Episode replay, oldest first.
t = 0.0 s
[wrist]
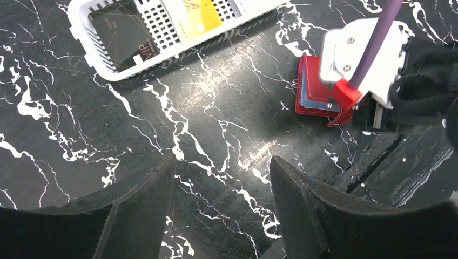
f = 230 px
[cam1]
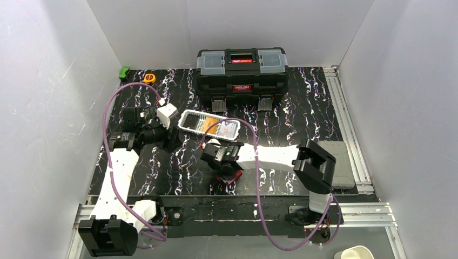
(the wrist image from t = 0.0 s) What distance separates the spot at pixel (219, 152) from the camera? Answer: 12.7 inches
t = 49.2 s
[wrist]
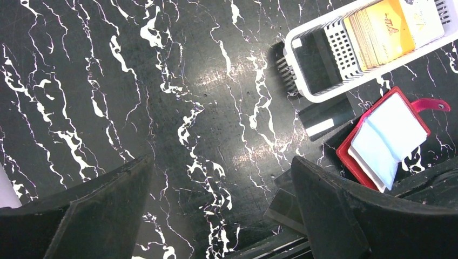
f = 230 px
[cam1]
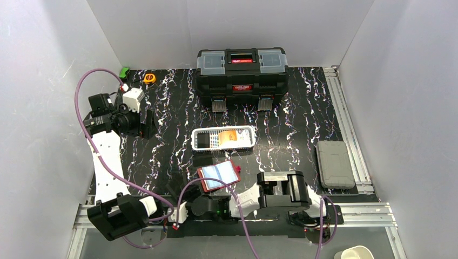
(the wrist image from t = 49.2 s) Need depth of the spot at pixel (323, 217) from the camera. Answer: 4.0 inches
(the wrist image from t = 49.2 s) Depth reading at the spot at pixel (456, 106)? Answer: 15.5 inches
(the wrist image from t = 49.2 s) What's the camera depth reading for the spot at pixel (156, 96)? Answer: 13.3 inches
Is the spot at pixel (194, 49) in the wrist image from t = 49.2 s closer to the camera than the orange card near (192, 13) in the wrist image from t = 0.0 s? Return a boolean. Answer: false
